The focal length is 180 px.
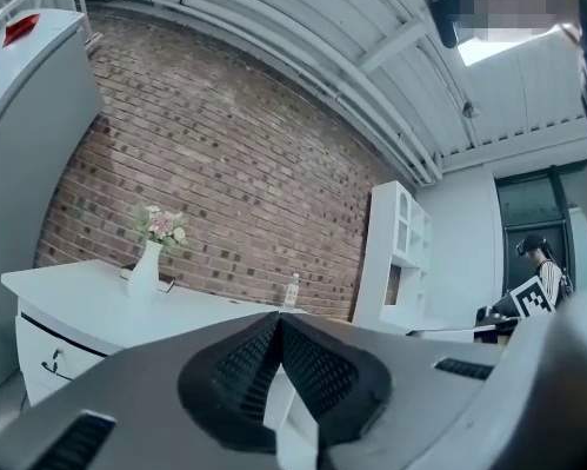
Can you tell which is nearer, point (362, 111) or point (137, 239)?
point (137, 239)

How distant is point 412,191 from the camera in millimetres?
2399

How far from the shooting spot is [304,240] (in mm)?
1255

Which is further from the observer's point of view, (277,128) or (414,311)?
(414,311)

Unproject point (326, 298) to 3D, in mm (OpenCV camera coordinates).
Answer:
(256, 495, 1349)

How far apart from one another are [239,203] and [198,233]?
11.68 inches

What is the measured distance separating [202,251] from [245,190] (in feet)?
1.44

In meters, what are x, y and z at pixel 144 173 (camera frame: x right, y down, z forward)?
(-0.787, -0.309, 0.725)

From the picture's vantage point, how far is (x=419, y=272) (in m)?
1.68

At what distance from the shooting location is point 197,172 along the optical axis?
0.88 m

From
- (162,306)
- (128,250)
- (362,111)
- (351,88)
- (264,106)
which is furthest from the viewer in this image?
(362,111)

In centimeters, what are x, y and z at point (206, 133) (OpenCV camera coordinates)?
(-52.7, -61.0, 90.4)

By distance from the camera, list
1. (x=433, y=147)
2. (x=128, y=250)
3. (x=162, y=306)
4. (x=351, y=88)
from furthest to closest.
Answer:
(x=433, y=147) → (x=351, y=88) → (x=128, y=250) → (x=162, y=306)

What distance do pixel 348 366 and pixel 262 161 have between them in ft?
3.92

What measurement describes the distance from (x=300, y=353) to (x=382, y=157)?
2.41 m

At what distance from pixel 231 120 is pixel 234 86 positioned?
32.6cm

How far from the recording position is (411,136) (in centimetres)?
154.1

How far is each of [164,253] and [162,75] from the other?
115.2 centimetres

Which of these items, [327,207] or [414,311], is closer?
[327,207]

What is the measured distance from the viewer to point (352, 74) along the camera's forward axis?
1.08m

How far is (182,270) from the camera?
83.4 cm

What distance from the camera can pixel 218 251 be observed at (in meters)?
0.94

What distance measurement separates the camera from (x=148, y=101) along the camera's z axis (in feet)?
2.29
